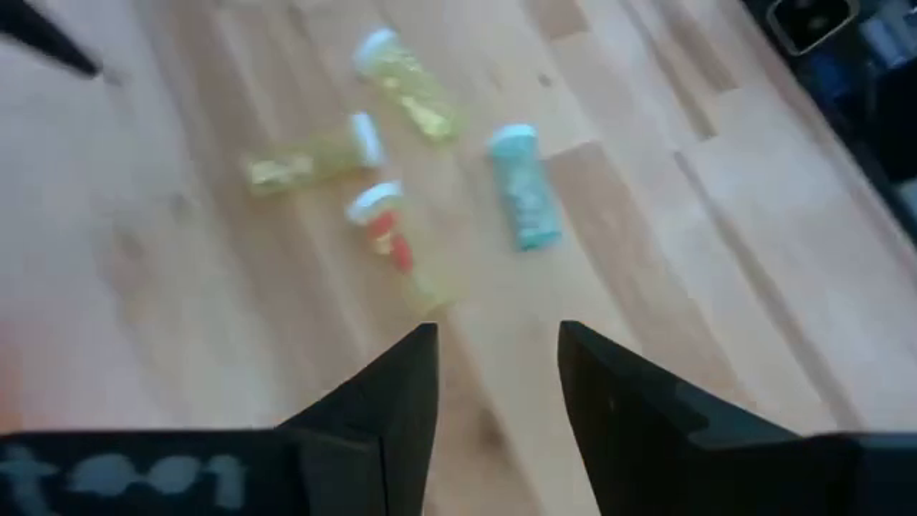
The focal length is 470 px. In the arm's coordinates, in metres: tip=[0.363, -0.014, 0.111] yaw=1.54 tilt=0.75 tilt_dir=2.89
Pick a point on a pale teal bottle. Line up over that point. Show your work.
Pale teal bottle: pixel (526, 192)
Where the gripper would land: (435, 394)
Gap right in the image ≈ 0.043 m
Gap up in the image ≈ 0.101 m
Image right, in the arm's axes = (cos(yaw), sin(yaw)) = (cos(1.54), sin(1.54)) = (0.031, 1.000)
Image up, in the arm's axes = (-sin(yaw), cos(yaw)) = (-1.000, 0.031)
Move = gap right * image right + gap up * image up = 0.043 * (0.031, 1.000) + 0.101 * (-1.000, 0.031) = (-0.100, 0.046) m
Goal = tip + move = (0.363, -0.014) + (-0.100, 0.046) = (0.263, 0.032) m
Length of the move = sqrt((-0.100)^2 + 0.046^2) = 0.110 m
Lined up to begin with (within 0.02 m)? 0.110 >= 0.02, so no
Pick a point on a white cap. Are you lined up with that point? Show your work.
White cap: pixel (364, 128)
Where the gripper would land: (435, 394)
Gap right in the image ≈ -0.042 m
Gap up in the image ≈ 0.118 m
Image right, in the arm's axes = (cos(yaw), sin(yaw)) = (cos(1.54), sin(1.54)) = (0.031, 1.000)
Image up, in the arm's axes = (-sin(yaw), cos(yaw)) = (-1.000, 0.031)
Move = gap right * image right + gap up * image up = -0.042 * (0.031, 1.000) + 0.118 * (-1.000, 0.031) = (-0.119, -0.038) m
Goal = tip + move = (0.363, -0.014) + (-0.119, -0.038) = (0.244, -0.052) m
Length of the move = sqrt((-0.119)^2 + (-0.038)^2) = 0.125 m
Lined up (within 0.02 m)? 0.125 >= 0.02, so no
